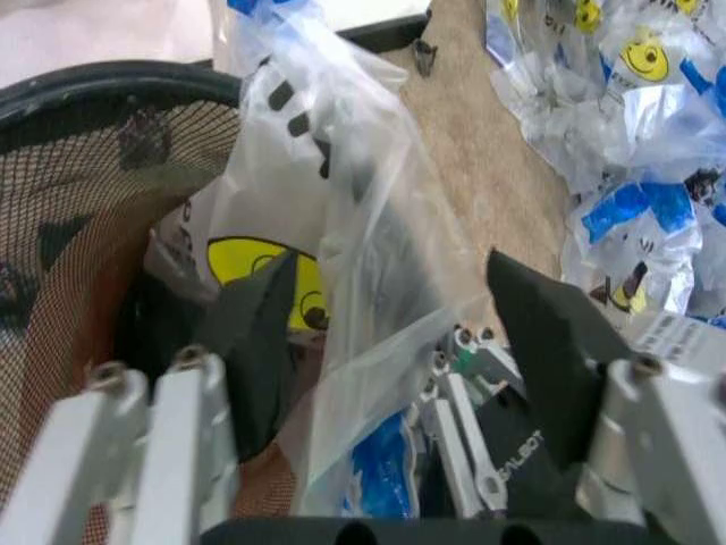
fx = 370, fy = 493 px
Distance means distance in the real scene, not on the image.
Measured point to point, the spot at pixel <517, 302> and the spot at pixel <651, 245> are 70.2 cm apart.
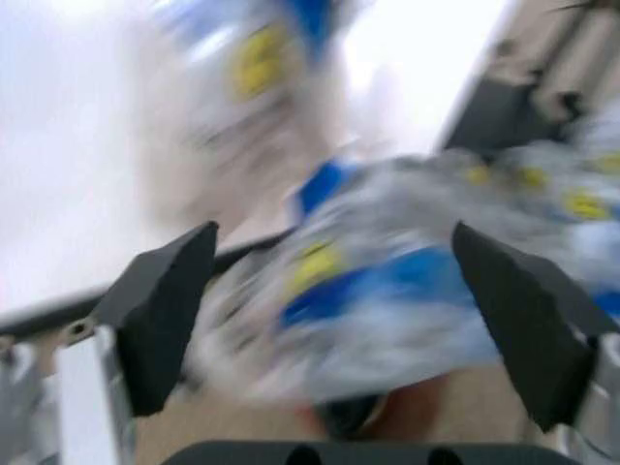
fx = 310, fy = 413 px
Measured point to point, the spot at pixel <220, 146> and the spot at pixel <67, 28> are 15.5 cm apart.
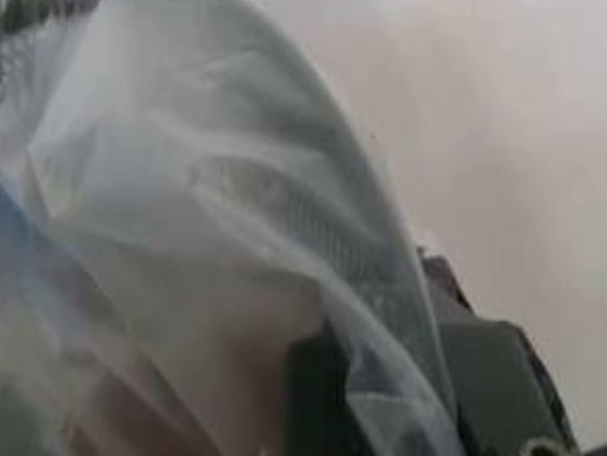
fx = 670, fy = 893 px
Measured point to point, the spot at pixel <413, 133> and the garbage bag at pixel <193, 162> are 35.1 cm apart.
